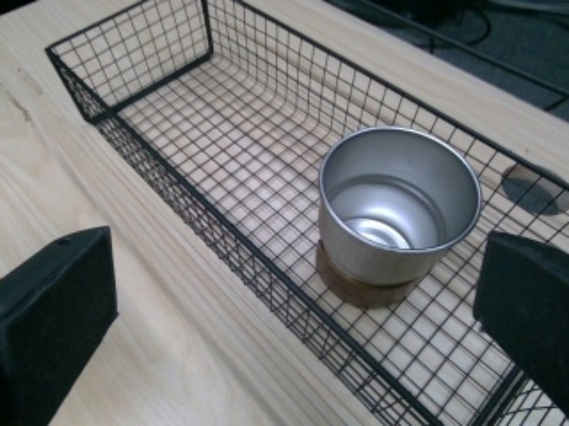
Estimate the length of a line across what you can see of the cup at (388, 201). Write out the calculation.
Actual size ≈ 10.4 cm
Opposite edges: (318, 272), (446, 144)
Size in the image = √((446 − 318)² + (272 − 144)²) = 181 px
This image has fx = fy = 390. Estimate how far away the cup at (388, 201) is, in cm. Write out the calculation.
Distance from the camera = focal length × actual size ÷ size in the image = 390 × 10.4 ÷ 181 = 22.4 cm
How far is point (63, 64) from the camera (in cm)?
26.7
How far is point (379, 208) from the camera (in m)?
0.258
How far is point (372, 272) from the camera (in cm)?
19.6
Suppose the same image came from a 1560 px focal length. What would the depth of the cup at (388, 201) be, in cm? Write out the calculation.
Distance from the camera = focal length × actual size ÷ size in the image = 1560 × 10.4 ÷ 181 = 89.6 cm
